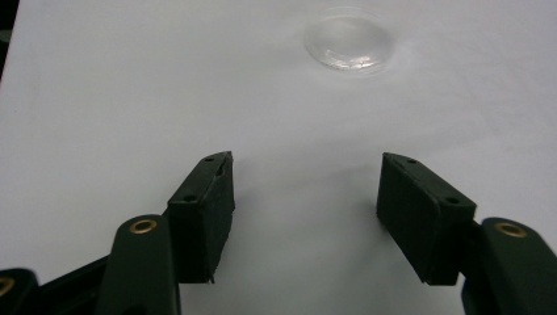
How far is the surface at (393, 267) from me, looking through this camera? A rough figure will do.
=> About 15 cm from the camera.
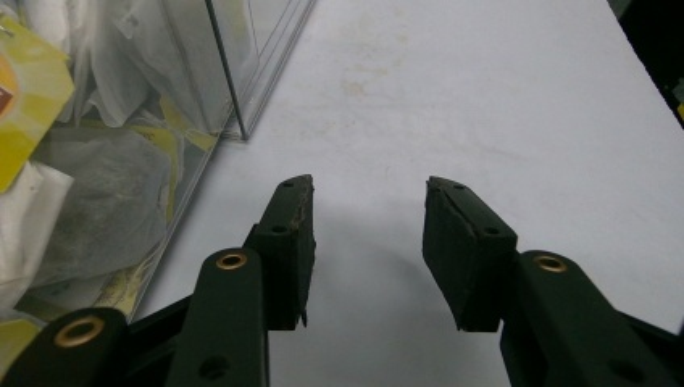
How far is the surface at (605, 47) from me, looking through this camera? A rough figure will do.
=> About 19 cm from the camera.
